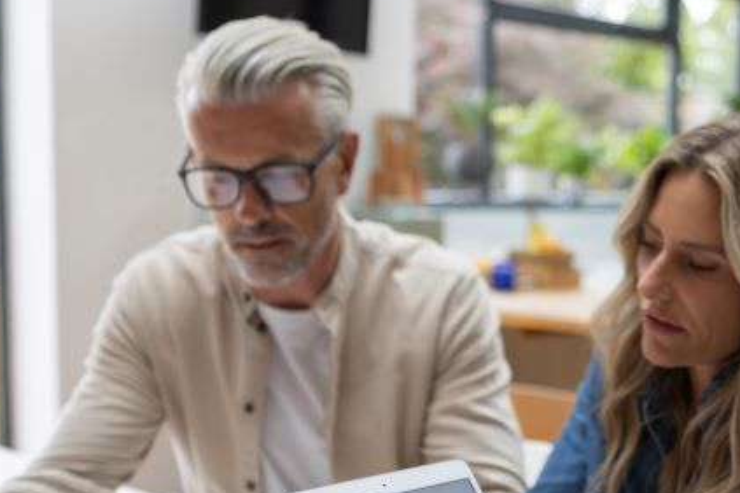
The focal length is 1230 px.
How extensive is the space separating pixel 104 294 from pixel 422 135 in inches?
65.4

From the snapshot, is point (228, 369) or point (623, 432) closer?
point (623, 432)

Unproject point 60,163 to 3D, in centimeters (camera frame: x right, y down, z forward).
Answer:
(-83, -22, 356)

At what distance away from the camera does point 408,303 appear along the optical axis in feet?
6.13

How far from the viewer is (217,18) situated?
3.74 metres

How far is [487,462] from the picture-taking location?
1744 mm

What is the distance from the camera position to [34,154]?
3603 mm

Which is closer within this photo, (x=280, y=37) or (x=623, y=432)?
(x=623, y=432)

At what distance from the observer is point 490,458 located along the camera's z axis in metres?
1.75

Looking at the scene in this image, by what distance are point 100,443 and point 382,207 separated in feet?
7.97

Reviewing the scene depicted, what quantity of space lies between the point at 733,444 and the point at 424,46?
3797 millimetres

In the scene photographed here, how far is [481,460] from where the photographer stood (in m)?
1.75

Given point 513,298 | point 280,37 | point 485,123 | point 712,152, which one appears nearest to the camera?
point 712,152

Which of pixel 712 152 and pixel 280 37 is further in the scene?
pixel 280 37

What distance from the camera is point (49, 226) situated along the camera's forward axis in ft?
11.7

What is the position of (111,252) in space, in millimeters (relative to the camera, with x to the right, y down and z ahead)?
(-720, 23, 3665)

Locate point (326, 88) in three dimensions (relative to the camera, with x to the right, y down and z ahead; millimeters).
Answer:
(-58, -222, 1797)

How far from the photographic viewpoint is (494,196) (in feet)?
16.7

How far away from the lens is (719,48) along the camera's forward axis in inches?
248

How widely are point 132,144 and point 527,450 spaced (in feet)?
6.66

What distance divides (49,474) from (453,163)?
10.2 ft

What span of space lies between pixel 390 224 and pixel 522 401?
43.9 inches

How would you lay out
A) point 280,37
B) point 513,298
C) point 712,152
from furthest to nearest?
point 513,298 → point 280,37 → point 712,152
